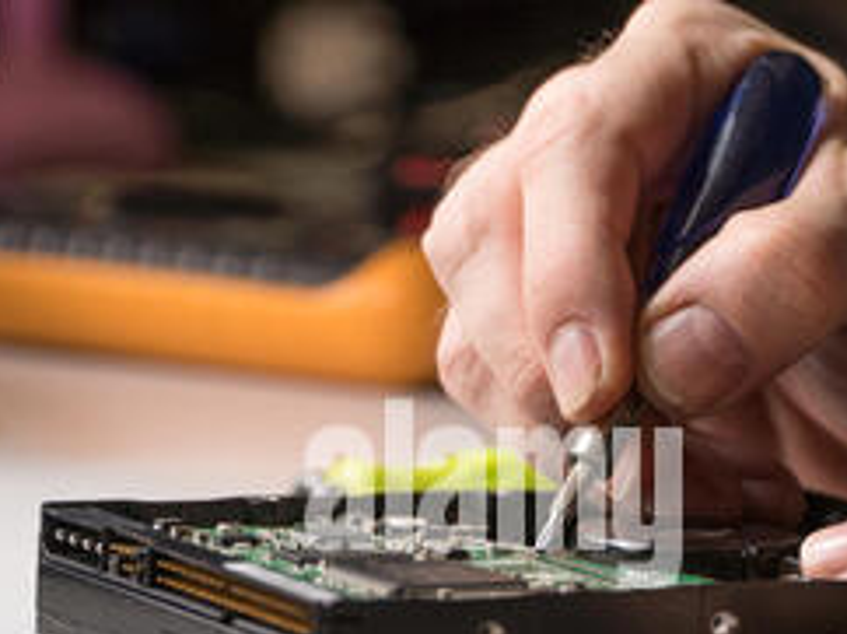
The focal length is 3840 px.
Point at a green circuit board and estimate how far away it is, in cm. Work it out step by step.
Location: (421, 562)
Edges: (155, 527), (701, 583)
Size in the image = √((701 − 155)² + (583 − 527)²) = 549 px
True size ≈ 9.9 cm
Distance = focal length × true size ÷ size in the image = 3840 × 9.9 ÷ 549 = 69.2 cm
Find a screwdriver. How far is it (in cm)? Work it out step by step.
Location: (698, 211)
Edges: (537, 544), (799, 57)
Size in the image = √((799 − 537)² + (544 − 57)²) = 553 px
True size ≈ 11.2 cm
Distance = focal length × true size ÷ size in the image = 3840 × 11.2 ÷ 553 = 77.8 cm
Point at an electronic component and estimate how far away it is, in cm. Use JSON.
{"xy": [453, 621], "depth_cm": 65.0}
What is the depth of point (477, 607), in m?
0.650
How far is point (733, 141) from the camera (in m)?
0.779
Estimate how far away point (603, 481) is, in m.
0.748
